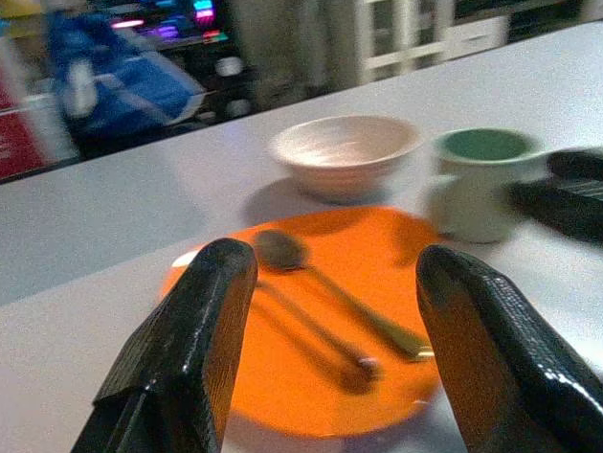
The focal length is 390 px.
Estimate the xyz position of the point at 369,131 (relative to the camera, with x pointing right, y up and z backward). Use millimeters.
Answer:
(83, 115, -470)

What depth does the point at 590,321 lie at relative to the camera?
0.252m

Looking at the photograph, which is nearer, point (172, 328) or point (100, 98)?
point (172, 328)

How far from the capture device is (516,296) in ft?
0.230

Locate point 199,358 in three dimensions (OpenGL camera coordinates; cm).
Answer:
(-1.6, -2.1, -6.1)

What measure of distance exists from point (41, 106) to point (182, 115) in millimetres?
256

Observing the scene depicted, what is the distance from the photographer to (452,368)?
3.29 inches

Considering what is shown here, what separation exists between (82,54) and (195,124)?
0.793ft

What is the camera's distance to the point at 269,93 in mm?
959

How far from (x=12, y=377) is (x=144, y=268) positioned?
128 mm

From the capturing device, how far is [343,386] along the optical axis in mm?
226

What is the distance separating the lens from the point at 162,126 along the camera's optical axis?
0.825 m

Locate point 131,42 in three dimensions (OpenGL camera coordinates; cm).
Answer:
(-35.5, 38.4, -81.0)

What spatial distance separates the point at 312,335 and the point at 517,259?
18.1 centimetres

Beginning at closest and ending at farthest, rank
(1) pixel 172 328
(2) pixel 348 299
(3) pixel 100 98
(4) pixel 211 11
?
1. (1) pixel 172 328
2. (2) pixel 348 299
3. (3) pixel 100 98
4. (4) pixel 211 11

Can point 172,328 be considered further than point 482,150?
No

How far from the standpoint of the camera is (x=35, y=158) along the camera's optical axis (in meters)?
0.683

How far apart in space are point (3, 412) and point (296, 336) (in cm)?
19.4

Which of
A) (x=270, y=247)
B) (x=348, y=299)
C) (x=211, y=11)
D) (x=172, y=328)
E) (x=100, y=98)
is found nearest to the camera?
(x=172, y=328)

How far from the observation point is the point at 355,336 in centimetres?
25.8

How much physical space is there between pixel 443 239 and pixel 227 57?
33.26 inches

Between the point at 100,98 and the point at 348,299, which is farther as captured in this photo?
the point at 100,98

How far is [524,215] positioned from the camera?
0.254m
